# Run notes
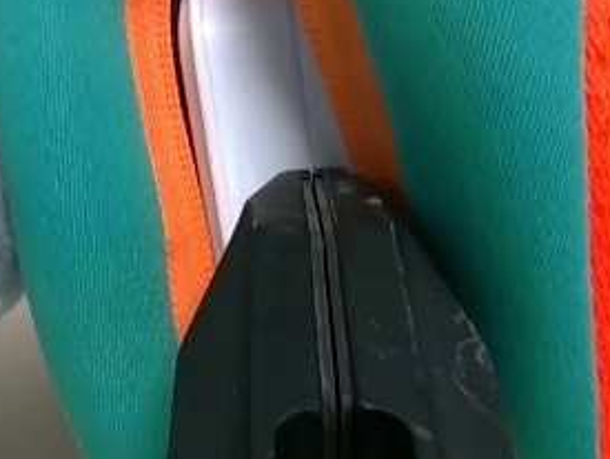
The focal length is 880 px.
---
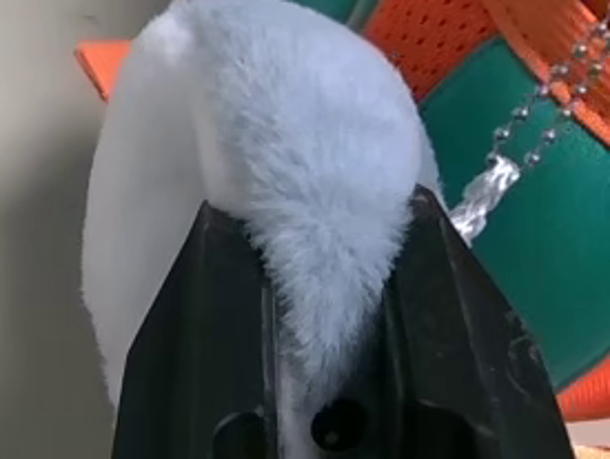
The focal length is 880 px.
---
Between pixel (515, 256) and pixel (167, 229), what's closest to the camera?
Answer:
pixel (167, 229)
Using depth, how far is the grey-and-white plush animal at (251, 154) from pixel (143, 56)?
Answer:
around 3.2 centimeters
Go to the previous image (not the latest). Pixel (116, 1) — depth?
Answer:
around 11.7 centimeters
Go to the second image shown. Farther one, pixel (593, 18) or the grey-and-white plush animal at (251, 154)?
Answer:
pixel (593, 18)
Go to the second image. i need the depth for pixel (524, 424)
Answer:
around 8.1 centimeters
